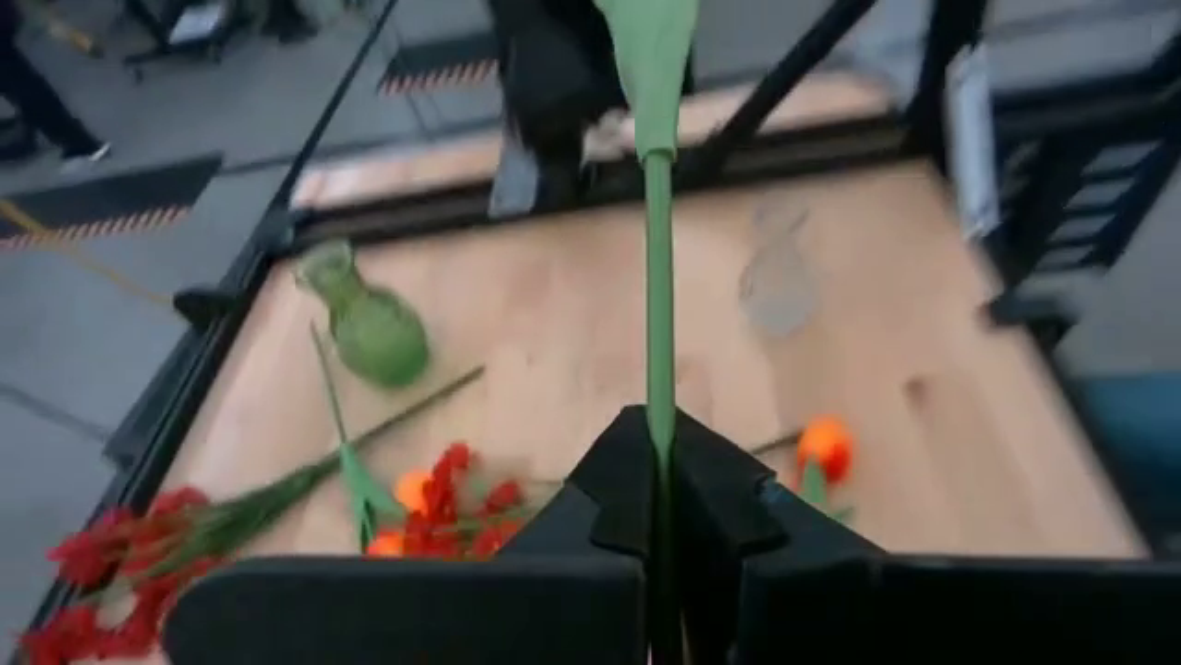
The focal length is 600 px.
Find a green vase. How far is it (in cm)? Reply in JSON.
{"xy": [375, 326], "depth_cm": 49.0}
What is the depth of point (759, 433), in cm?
43.7
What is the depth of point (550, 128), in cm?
58.1
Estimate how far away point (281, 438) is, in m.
0.531
